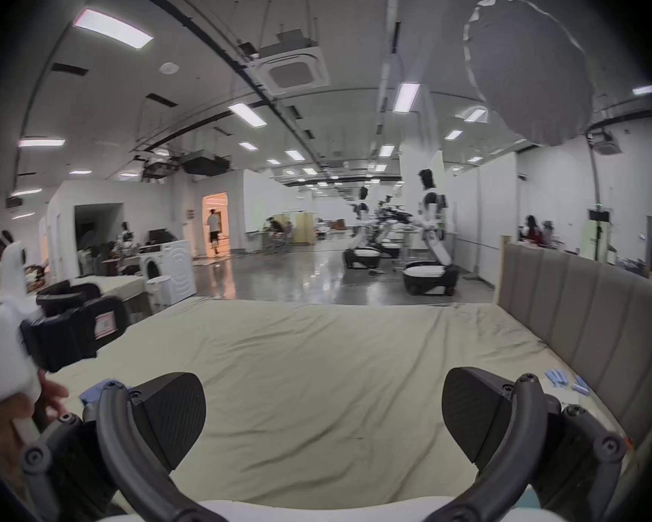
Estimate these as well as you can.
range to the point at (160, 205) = 6076 mm
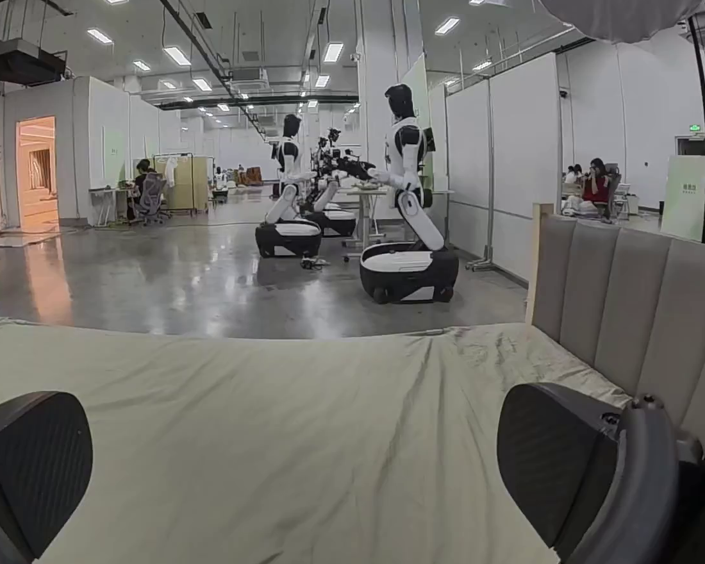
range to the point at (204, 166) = 6998 mm
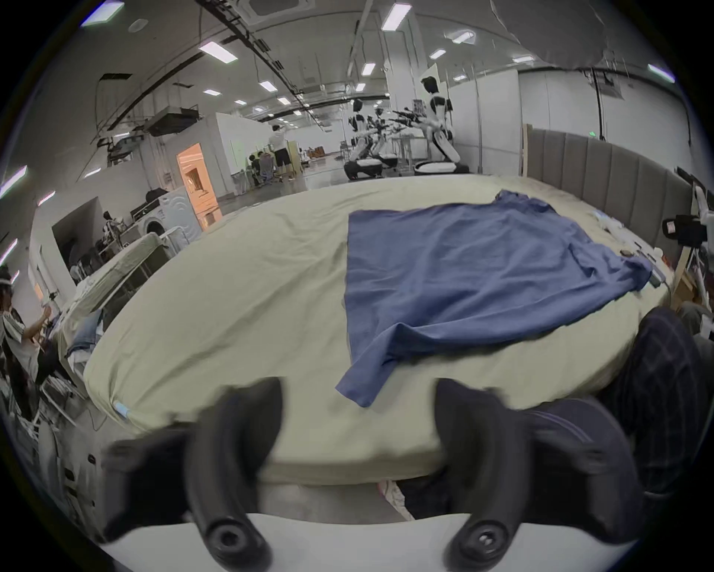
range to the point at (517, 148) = 1853 mm
